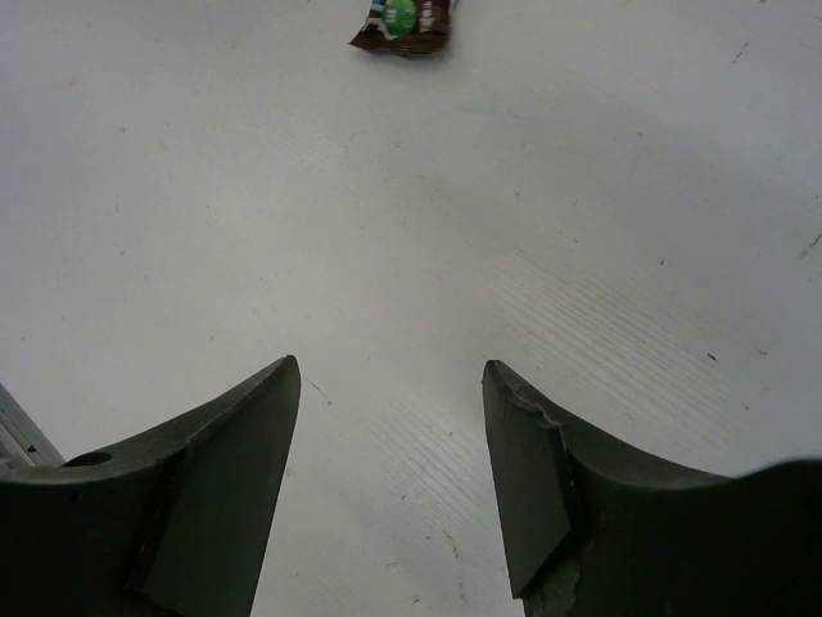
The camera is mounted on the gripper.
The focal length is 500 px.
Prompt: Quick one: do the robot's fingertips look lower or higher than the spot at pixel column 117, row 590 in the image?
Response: higher

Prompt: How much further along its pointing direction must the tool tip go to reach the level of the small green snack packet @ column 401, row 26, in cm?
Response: 23.5 centimeters

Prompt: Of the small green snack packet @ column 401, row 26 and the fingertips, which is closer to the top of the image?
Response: the small green snack packet @ column 401, row 26

